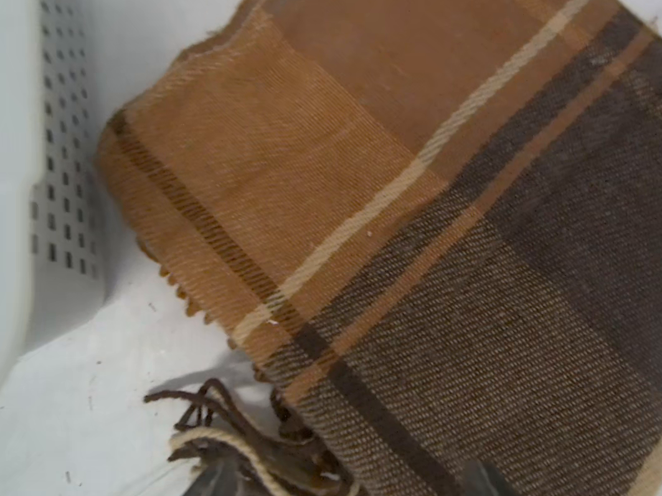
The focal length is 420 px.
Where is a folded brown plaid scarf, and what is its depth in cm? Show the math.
Position in the image: (477, 165)
Opposite edges: (249, 489), (645, 24)
Apparent size = √((645 - 249)² + (489 - 24)²) = 611 px
True size ≈ 26.1 cm
Depth = focal length · true size / apparent size = 420 · 26.1 / 611 = 17.9 cm
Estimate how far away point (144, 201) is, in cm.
17.5
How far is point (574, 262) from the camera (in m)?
0.169
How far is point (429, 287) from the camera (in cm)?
17.0
